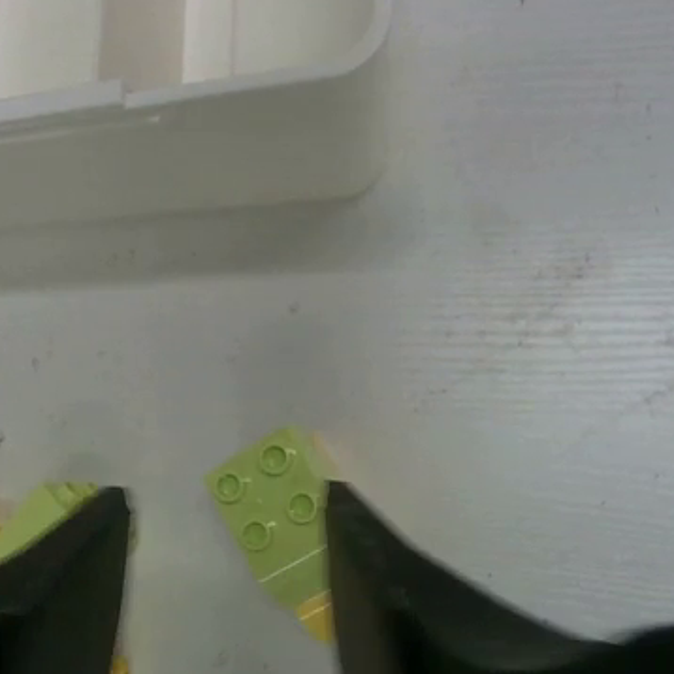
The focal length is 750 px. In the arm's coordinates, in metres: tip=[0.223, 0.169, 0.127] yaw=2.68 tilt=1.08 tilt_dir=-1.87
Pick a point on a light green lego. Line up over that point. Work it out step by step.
Light green lego: at (272, 488)
Spot straight below the gripper: (307, 512)
Error right in the image ≈ -0.010 m
Error up in the image ≈ 0.007 m
Image right, in the arm's axes = (cos(yaw), sin(yaw)) = (cos(2.68), sin(2.68)) = (-0.895, 0.445)
Image up, in the arm's axes = (-sin(yaw), cos(yaw)) = (-0.445, -0.895)
Move = error right × image right + error up × image up = -0.010 × (-0.895, 0.445) + 0.007 × (-0.445, -0.895) = (0.006, -0.011) m
Goal = tip + move = (0.223, 0.169) + (0.006, -0.011) = (0.229, 0.158) m
Length of the move = √(0.006² + (-0.011)²) = 0.013 m
Already lined up (within 0.02 m)? 0.013 < 0.02, so yes
